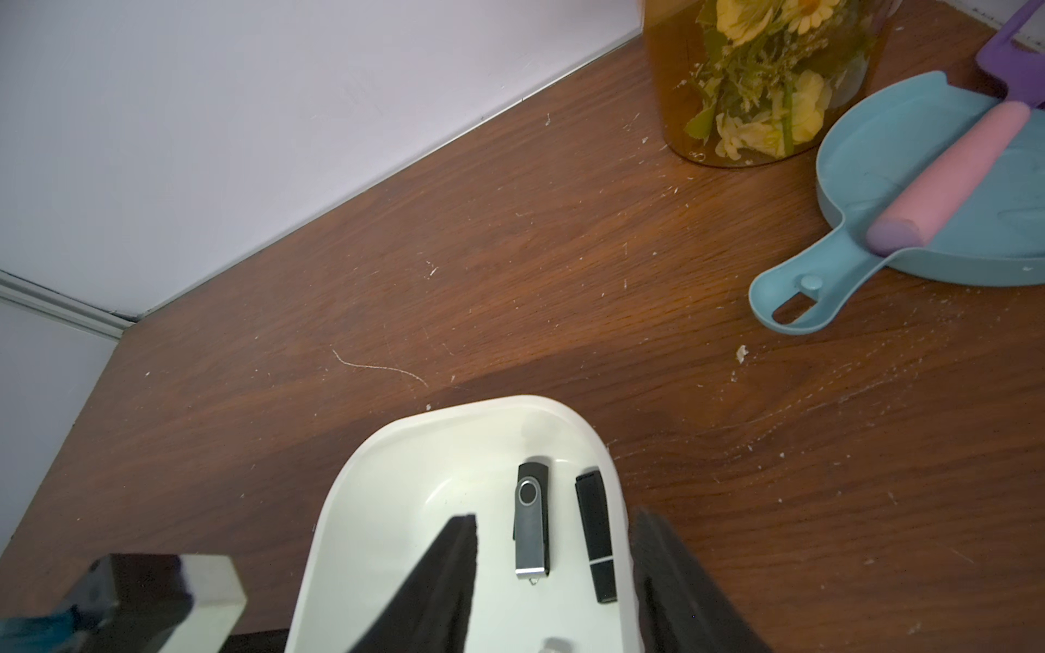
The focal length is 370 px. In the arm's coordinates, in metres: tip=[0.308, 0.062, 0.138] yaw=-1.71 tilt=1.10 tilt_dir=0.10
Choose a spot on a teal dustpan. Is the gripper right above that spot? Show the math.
Teal dustpan: pixel (887, 139)
Spot straight below the gripper: (607, 555)
Gap right in the image ≈ 0.190 m
Gap up in the image ≈ 0.216 m
Image right, in the arm's axes = (cos(yaw), sin(yaw)) = (cos(-1.71), sin(-1.71)) = (-0.139, -0.990)
Image up, in the arm's axes = (-sin(yaw), cos(yaw)) = (0.990, -0.139)
Move = gap right × image right + gap up × image up = 0.190 × (-0.139, -0.990) + 0.216 × (0.990, -0.139) = (0.187, -0.218) m
New position = tip + move = (0.308, 0.062) + (0.187, -0.218) = (0.495, -0.156) m
Length of the move = √(0.187² + (-0.218)²) = 0.287 m
Lined up (within 0.02 m)? 0.287 ≥ 0.02, so no
